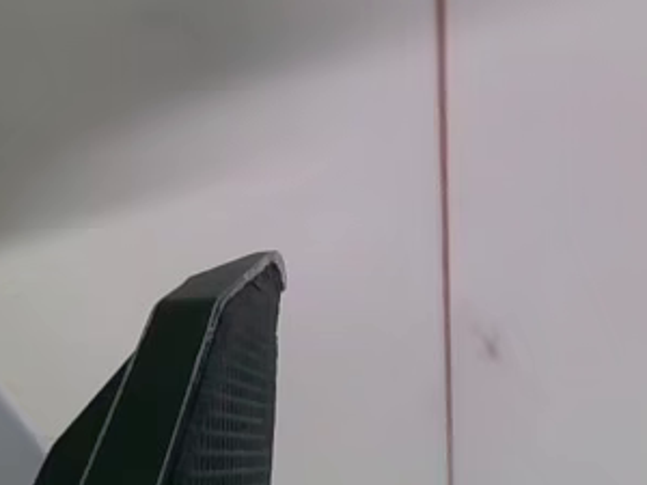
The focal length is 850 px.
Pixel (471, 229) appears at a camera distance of 20.9 cm.
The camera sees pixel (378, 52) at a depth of 16.6 cm.
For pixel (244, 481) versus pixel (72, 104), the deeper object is pixel (72, 104).
